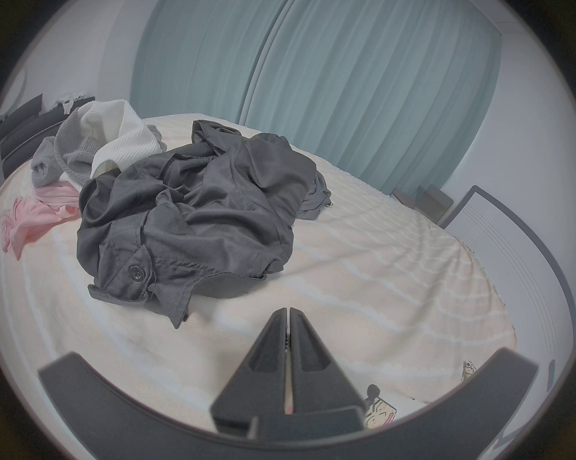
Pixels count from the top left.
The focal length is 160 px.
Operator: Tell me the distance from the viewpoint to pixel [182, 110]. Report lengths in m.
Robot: 1.021m
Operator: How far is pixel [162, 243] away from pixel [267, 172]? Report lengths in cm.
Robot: 17.5cm
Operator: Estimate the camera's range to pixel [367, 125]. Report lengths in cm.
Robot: 89.1cm
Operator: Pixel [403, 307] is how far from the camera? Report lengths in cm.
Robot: 20.7cm
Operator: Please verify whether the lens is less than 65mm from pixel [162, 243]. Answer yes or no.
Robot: No
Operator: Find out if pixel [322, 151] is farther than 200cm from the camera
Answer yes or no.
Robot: No
